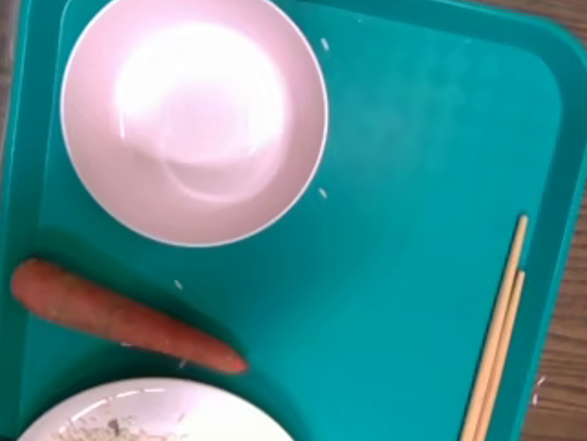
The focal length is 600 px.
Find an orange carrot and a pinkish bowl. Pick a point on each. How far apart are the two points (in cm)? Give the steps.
Orange carrot: pixel (77, 304), depth ~ 30.0 cm
Pinkish bowl: pixel (194, 94), depth ~ 30.7 cm
Difference across the image ~ 12.3 cm
Depth difference = 30.7 - 30.0 = 0.7 cm
Distance = sqrt(difference across the image**2 + depth difference**2) = sqrt(12.3**2 + 0.7**2) = 12.3 cm
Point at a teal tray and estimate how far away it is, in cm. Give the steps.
Position in the image: (350, 297)
Edges: (2, 202), (545, 329)
Size in pixels = sqrt((545 - 2)**2 + (329 - 202)**2) = 558 px
Actual size ~ 30.3 cm
Distance from the camera = focal length * actual size / size in pixels = 600 * 30.3 / 558 = 32.6 cm
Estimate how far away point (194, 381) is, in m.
0.34
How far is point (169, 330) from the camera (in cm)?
31.5
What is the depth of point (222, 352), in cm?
32.4
